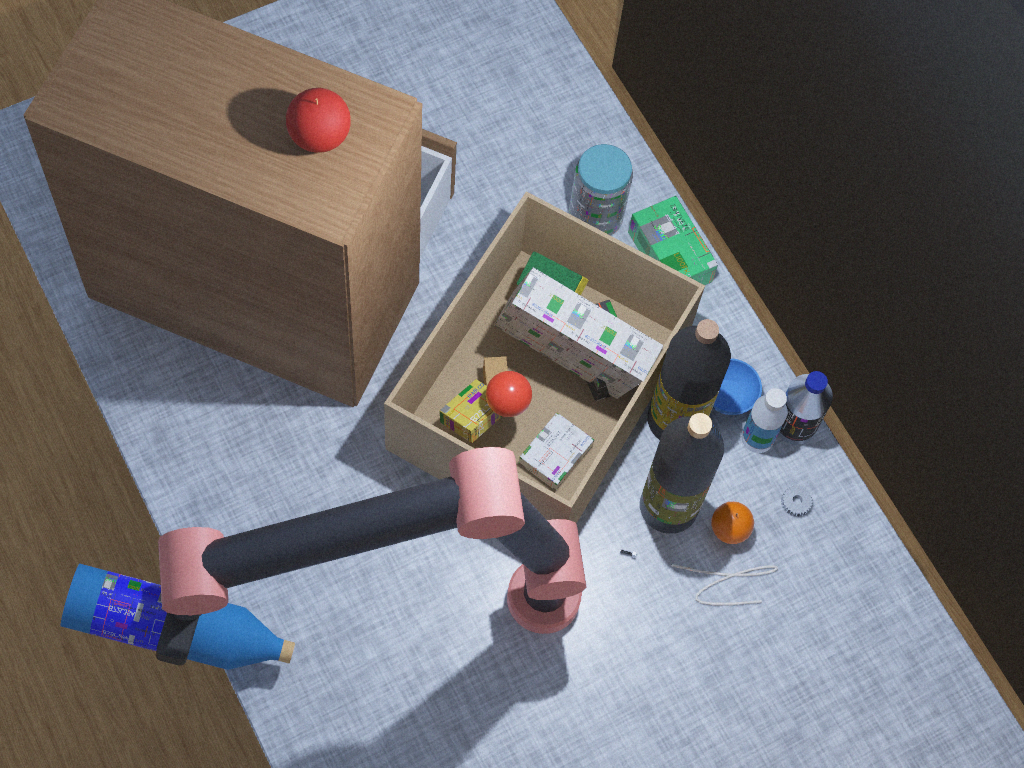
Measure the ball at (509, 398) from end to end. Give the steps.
Real size ~ 6.4 cm
Endpoints: (509, 371), (509, 416)
Size in pixels = 416 - 371 = 45 px
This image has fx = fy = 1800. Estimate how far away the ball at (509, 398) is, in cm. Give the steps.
Depth = focal length * real size / size in pixels = 1800 * 6.4 / 45 = 256.0 cm
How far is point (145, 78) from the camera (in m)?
2.321
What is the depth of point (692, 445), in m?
2.397
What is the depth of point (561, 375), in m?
2.732
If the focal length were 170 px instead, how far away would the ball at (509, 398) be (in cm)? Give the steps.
Depth = focal length * real size / size in pixels = 170 * 6.4 / 45 = 24.2 cm
